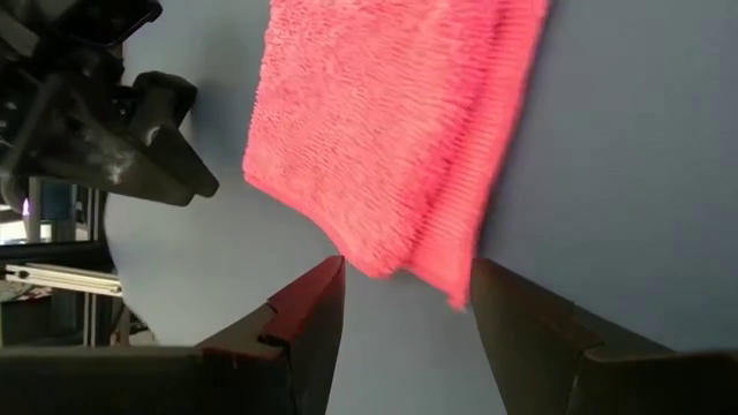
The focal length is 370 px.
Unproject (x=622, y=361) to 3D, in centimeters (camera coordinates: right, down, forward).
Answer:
(3.5, 2.1, 5.1)

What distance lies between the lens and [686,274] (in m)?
0.082

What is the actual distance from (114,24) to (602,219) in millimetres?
292

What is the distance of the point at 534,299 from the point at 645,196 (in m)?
0.039

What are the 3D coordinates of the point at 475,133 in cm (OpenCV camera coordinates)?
(3.3, -2.4, 11.9)

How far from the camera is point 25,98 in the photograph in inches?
7.28

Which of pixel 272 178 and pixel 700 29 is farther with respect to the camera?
pixel 272 178

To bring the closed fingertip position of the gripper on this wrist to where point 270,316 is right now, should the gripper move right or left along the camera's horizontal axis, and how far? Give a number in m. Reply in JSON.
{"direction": "left", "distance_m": 0.029}

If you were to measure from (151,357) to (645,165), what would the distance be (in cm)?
10.3

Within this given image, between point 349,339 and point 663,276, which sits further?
point 349,339

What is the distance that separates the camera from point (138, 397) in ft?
0.118

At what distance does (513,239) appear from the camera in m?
0.110

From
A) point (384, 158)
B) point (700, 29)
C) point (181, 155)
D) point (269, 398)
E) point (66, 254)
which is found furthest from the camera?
point (66, 254)

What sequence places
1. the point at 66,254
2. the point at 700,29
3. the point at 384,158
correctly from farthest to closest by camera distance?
the point at 66,254 > the point at 384,158 > the point at 700,29

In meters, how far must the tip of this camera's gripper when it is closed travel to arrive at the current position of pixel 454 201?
0.030

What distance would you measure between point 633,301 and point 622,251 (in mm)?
12

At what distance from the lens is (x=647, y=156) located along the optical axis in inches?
3.44

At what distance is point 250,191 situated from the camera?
225mm

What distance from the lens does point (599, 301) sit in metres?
0.093

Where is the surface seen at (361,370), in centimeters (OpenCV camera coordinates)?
(-0.3, 6.5, 15.0)

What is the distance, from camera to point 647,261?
0.285ft

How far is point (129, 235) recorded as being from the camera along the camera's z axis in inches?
16.92

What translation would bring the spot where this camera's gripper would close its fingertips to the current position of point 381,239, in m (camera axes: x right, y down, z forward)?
(-0.006, -0.008, 0.023)

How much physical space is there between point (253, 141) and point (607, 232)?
0.542 feet

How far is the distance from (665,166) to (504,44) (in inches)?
2.20

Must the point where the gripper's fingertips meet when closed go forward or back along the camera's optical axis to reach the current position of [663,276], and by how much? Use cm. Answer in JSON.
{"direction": "back", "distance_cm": 2.5}

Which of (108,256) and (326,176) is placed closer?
(326,176)
